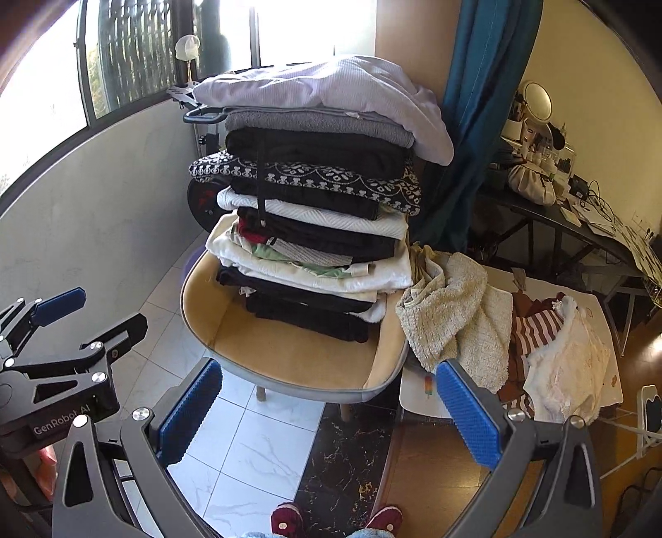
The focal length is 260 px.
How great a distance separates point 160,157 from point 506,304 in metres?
1.653

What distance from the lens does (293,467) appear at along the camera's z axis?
2.447 feet

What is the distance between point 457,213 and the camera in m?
0.661

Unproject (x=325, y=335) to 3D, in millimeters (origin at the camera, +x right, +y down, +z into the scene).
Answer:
(-2, 134, 638)

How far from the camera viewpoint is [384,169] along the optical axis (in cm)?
38.4

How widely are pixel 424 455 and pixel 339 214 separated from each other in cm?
90.5

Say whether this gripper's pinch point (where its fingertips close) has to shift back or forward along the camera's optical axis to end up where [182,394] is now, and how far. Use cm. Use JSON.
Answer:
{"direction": "back", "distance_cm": 5.0}

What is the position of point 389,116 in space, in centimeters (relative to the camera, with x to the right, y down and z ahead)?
(9.7, -25.8, 32.5)

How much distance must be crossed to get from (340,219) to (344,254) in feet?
0.225

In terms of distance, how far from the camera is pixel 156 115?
918 mm

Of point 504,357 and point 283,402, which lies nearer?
point 504,357

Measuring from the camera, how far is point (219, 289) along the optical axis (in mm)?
642

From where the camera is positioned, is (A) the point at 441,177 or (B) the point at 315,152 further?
(A) the point at 441,177

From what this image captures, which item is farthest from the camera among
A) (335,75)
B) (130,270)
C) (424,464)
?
(130,270)

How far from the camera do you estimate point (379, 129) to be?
346 mm

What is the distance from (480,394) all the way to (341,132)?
0.405 m

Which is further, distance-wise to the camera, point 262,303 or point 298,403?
point 298,403

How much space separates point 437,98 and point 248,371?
820 millimetres

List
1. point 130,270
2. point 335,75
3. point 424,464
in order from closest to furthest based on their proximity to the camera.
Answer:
1. point 335,75
2. point 424,464
3. point 130,270

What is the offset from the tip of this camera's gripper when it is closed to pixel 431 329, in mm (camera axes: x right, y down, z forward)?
(191, 50, 303)

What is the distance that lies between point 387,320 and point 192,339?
0.975m

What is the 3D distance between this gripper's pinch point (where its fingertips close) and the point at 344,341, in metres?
0.512

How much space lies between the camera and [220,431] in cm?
82.2

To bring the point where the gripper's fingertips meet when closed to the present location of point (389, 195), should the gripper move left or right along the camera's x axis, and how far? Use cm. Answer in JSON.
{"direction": "right", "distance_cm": 10.6}

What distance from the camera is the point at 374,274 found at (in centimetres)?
50.3

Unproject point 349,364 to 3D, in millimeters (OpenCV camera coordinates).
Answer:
(54, 197, 587)

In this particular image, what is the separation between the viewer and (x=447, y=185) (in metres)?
0.545
